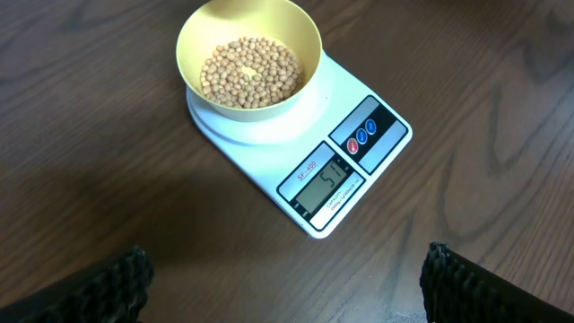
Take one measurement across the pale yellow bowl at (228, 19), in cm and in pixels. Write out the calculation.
Actual size ≈ 11.7 cm
Edges: (177, 61), (318, 61)
Size in pixels = 318 − 177 = 141 px
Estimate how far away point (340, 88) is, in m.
0.300
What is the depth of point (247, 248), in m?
0.259
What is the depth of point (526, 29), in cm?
37.6
